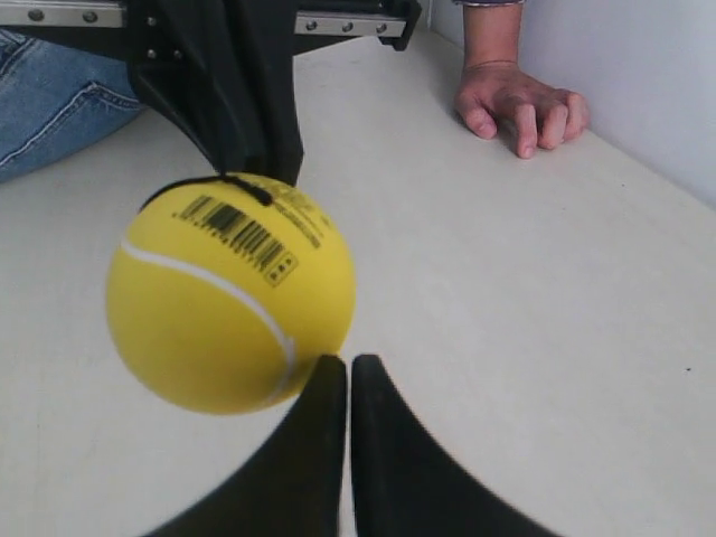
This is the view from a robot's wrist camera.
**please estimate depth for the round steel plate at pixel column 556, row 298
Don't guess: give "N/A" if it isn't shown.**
N/A

**Tell me how far into the scene the spot at column 625, row 133 sits, measured from the camera.**
49.1 cm.

**What's the camera's distance to the spot at column 650, row 359?**
30.0 cm.

**ball visible?**
Yes.

